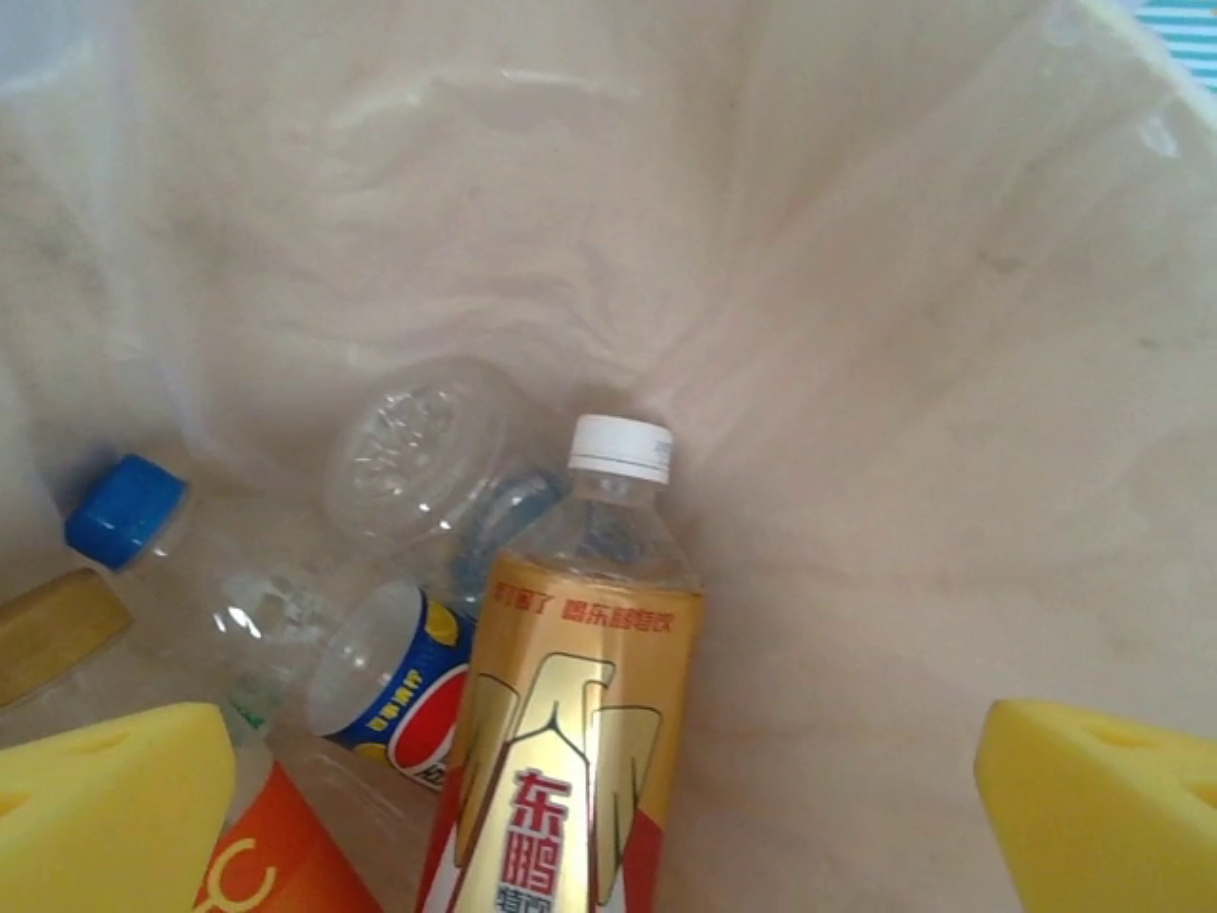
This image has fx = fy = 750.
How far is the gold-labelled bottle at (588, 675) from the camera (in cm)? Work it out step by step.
Real size ~ 5.8 cm
Endpoints: (475, 657), (685, 692)
Size in pixels = sqrt((685 - 475)**2 + (692 - 657)**2) = 213 px
Depth = focal length * real size / size in pixels = 750 * 5.8 / 213 = 20.4 cm
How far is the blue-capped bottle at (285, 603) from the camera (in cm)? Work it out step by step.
Real size ~ 5.5 cm
Endpoints: (224, 691), (334, 535)
Size in pixels = sqrt((334 - 224)**2 + (691 - 535)**2) = 191 px
Depth = focal length * real size / size in pixels = 750 * 5.5 / 191 = 21.6 cm
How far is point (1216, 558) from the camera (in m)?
0.106
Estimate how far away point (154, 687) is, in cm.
19.6
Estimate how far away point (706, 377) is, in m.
0.185
